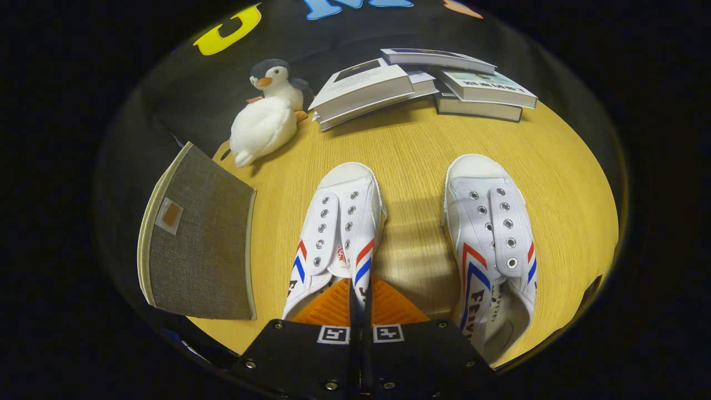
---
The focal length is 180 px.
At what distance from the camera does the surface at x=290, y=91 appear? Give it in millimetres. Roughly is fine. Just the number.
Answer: 342
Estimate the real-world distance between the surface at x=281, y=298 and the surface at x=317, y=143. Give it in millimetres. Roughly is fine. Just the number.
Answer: 315
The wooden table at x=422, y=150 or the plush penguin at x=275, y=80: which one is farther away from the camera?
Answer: plush penguin
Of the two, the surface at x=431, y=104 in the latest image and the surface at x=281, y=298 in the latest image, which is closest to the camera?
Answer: surface at x=281, y=298 in the latest image
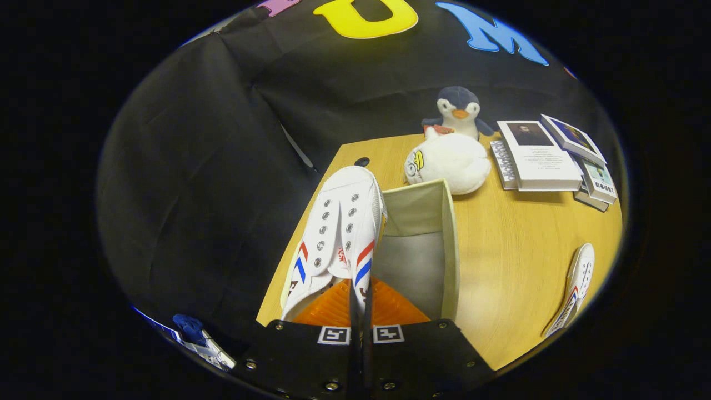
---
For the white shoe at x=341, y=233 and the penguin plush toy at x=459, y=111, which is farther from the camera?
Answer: penguin plush toy
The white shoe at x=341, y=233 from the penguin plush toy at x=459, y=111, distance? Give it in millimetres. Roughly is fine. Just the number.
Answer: 396
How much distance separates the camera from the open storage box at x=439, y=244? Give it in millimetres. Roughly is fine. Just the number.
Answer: 325
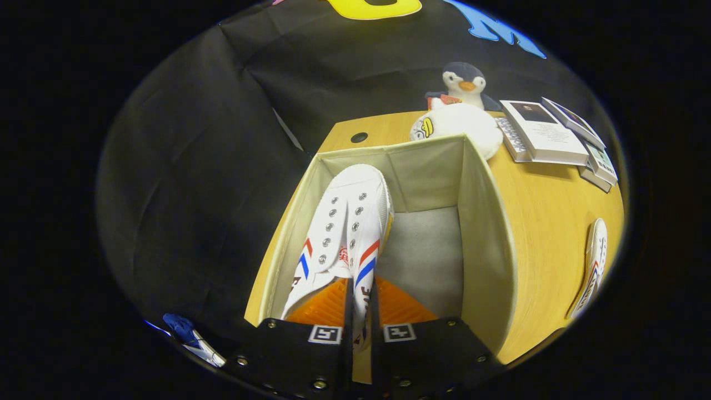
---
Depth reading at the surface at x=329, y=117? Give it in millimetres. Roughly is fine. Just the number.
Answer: 721
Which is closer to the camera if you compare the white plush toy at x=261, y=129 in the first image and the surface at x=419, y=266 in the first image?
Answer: surface at x=419, y=266 in the first image
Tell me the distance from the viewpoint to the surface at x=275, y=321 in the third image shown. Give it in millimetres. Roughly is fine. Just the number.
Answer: 63
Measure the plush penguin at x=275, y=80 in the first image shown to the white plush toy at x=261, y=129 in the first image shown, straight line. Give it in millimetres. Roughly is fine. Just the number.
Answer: 168
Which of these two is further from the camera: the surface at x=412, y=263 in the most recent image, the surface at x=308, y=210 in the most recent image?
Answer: surface at x=412, y=263 in the most recent image
